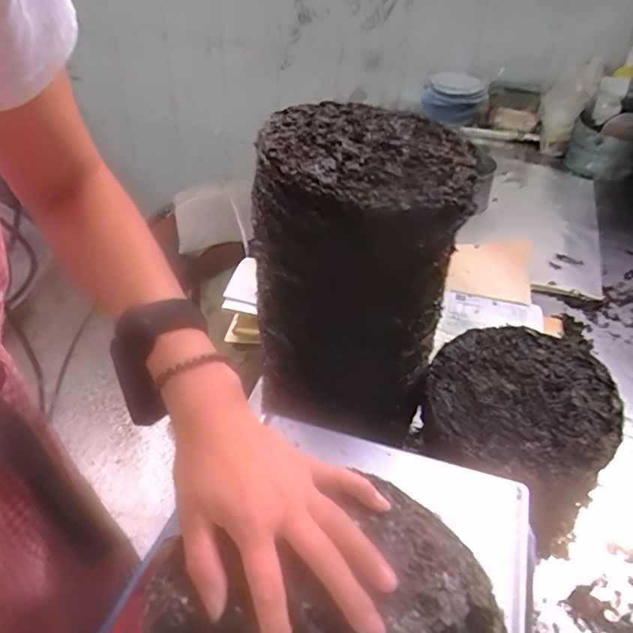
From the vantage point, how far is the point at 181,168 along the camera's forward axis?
1808 mm

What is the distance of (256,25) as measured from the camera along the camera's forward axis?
1.589m

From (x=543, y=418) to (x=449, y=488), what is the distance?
0.555ft

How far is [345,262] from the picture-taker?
0.450m

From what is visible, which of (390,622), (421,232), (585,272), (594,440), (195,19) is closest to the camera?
(390,622)

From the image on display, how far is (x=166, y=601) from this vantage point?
0.308m

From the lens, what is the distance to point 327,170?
0.445 m

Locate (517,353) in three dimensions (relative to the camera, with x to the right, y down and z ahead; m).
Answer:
(0.226, 0.042, 0.614)

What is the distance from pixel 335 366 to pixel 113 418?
112.3 cm

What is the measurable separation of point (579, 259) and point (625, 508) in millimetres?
487

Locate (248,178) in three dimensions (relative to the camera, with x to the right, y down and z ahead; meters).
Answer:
(-0.215, -0.436, 1.727)

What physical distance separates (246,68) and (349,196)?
1.415m

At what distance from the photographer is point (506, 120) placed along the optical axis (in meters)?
1.374

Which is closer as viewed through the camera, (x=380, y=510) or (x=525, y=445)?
(x=380, y=510)

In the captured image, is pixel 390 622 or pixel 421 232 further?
pixel 421 232

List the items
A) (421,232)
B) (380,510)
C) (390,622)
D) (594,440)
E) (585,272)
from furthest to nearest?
(585,272) → (594,440) → (421,232) → (380,510) → (390,622)

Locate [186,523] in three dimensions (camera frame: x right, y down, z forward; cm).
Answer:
(-7.7, 12.2, 32.2)

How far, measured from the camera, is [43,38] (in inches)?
11.38

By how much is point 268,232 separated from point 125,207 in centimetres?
13.0

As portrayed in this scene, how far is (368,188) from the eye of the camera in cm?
44.2

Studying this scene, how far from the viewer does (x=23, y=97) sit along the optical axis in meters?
0.296

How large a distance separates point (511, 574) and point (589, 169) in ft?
3.407

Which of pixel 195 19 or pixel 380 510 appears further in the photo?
pixel 195 19
